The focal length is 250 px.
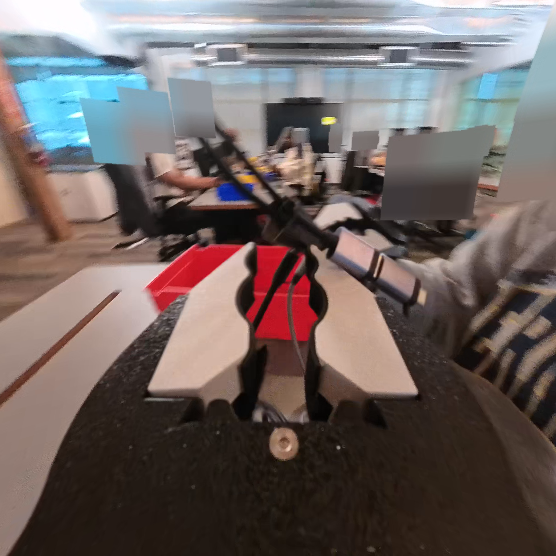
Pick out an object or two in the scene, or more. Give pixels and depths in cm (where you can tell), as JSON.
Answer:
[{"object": "grey metal adapter", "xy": [366, 260], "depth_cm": 11.4}, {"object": "thin grey cable", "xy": [290, 311]}, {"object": "counter", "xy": [49, 327], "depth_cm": 48.6}, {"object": "red bin", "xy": [190, 270], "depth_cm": 56.9}]

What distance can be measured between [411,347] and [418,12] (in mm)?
5742

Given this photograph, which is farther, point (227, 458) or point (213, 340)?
point (213, 340)

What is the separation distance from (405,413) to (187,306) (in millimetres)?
73

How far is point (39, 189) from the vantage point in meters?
2.772

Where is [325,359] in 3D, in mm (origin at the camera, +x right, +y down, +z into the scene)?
(14, 23, 71)

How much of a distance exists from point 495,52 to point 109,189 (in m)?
7.601

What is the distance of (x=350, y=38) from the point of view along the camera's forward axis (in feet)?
13.678

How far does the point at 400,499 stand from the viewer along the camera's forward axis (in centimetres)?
4.3

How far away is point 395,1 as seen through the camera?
3.407 m

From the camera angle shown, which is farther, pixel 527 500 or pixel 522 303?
pixel 522 303

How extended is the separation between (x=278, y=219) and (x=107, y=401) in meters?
0.085

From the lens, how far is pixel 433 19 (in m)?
3.818

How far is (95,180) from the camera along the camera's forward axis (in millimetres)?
3736

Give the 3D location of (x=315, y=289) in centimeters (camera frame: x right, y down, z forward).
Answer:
(1.6, 0.5, 10.3)

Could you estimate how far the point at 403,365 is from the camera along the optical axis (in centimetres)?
7.0

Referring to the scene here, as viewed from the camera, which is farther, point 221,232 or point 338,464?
point 221,232

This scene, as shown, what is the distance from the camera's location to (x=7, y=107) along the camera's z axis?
243.1 cm
